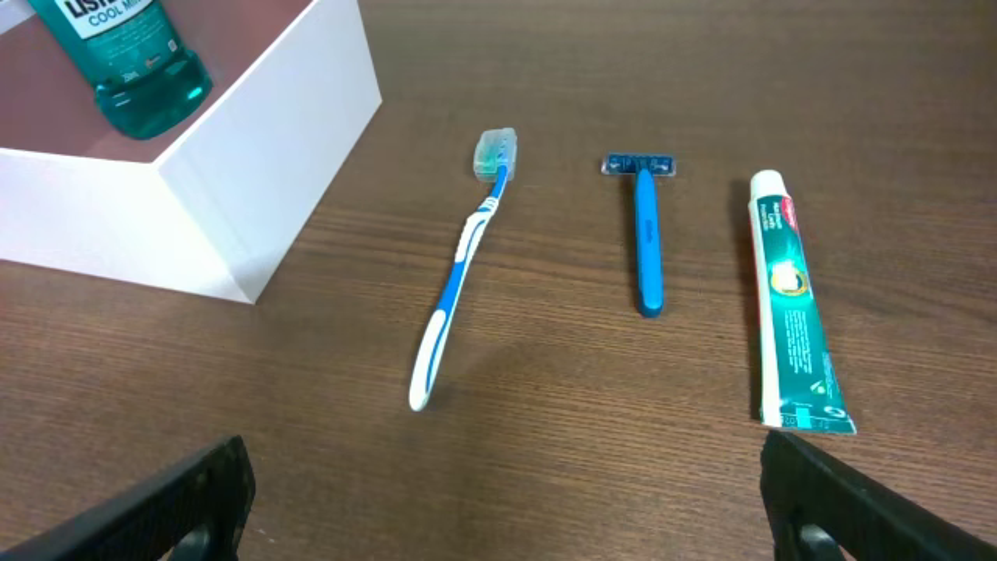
Lateral shift needed to align the end effector with the teal Colgate toothpaste tube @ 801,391, in cm?

right 12.7

Robot self-check: advance 10 centimetres in gripper direction; still short of the blue razor @ 645,165?

yes

Left/right offset of the blue razor @ 645,165 with respect to the end effector, in cm?

right 9.1

Robot, how far forward along the gripper's axis is the toothbrush @ 496,145 from your fingertips, in cm? Digits only.

25.7

Measured only along the gripper's pointing direction, how far away from the fingertips is the teal Colgate toothpaste tube, in cm? Digits only.

9.9

